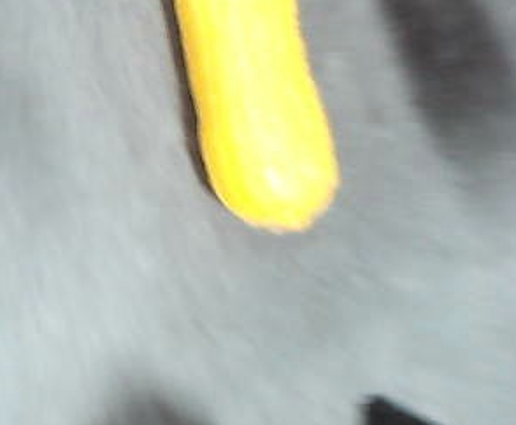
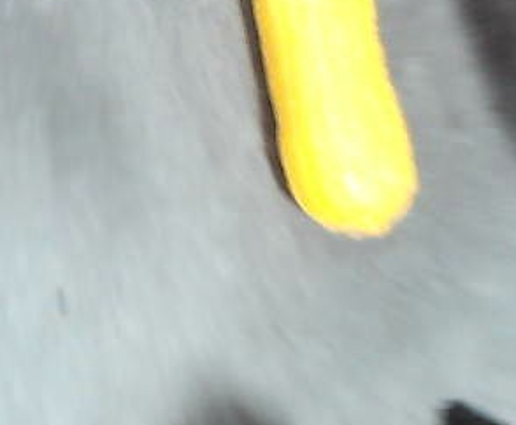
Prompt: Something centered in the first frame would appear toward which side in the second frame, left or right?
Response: Right.

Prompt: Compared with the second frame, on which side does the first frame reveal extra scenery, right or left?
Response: Right.

